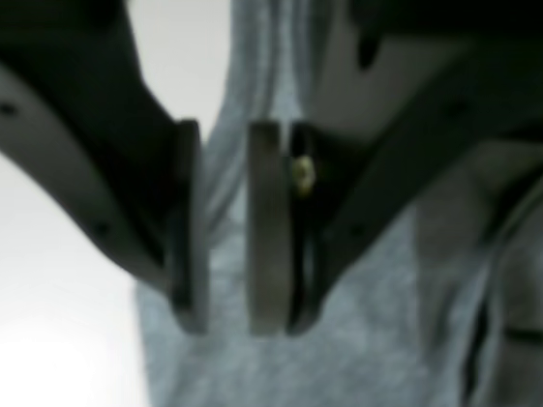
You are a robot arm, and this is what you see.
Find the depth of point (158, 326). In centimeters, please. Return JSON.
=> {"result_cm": 22.6}
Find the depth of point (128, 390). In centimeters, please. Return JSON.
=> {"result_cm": 22.2}
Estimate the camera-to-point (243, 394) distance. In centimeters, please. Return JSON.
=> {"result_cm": 21.4}
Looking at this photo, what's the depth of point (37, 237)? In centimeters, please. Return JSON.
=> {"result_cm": 24.1}
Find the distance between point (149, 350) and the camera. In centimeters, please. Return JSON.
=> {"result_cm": 22.4}
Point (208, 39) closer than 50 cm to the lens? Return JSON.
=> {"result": true}
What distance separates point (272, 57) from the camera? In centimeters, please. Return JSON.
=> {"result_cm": 23.2}
